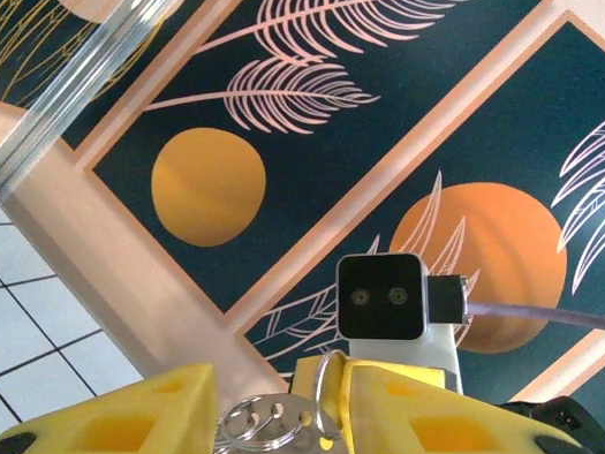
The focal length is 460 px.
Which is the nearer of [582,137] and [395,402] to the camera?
[395,402]

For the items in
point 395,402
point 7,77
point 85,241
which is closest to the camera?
point 395,402

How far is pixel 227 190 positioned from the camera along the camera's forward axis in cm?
66.9

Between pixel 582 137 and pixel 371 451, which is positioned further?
pixel 582 137

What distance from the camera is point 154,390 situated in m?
0.077

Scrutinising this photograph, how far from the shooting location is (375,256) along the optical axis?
0.751 feet

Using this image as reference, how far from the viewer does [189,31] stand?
0.667 m

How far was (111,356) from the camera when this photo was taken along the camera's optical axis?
57.8 cm

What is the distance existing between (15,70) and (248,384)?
0.548m

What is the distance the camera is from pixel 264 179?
2.169 ft

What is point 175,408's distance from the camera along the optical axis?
0.232 ft

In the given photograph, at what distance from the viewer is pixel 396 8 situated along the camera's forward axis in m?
0.625

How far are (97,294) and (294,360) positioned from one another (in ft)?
1.067

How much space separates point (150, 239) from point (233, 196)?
0.147m

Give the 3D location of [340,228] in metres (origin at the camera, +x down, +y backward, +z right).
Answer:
(0.002, -0.649, 0.053)

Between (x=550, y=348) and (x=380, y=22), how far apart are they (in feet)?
1.619

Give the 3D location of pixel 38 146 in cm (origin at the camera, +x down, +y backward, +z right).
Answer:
(-12.7, -69.2, -41.7)
